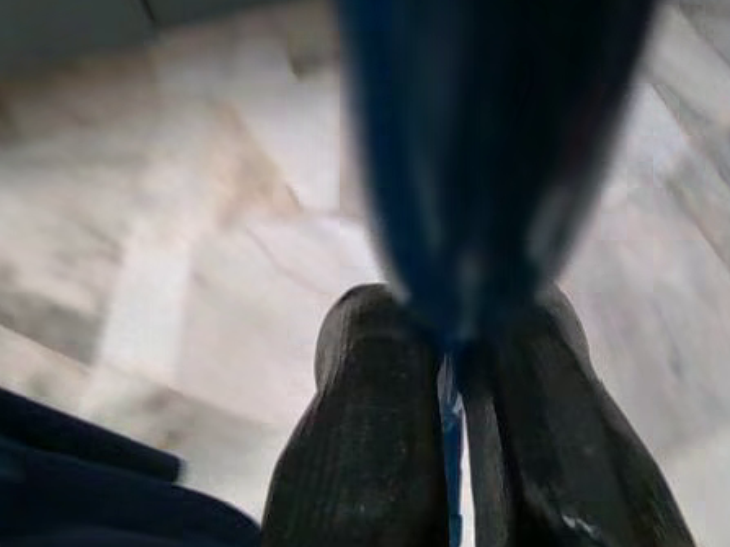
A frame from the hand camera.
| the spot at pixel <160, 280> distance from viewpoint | 0.95m |
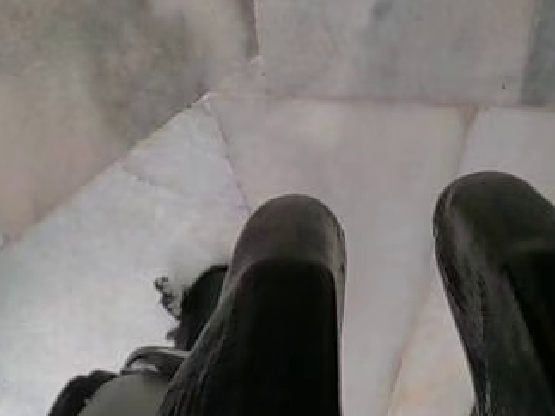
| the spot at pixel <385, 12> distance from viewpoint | 0.62m |
